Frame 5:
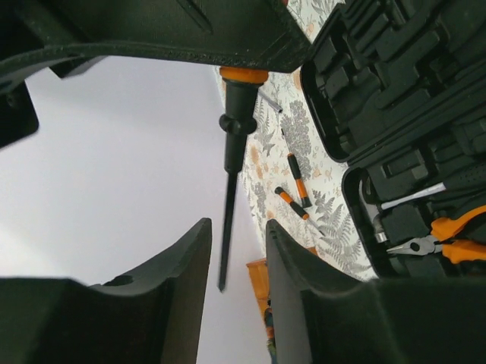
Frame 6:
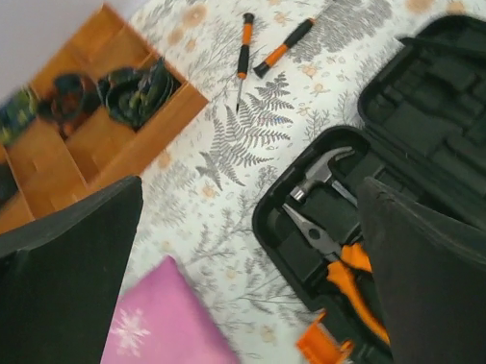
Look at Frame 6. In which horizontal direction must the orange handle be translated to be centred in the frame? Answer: left
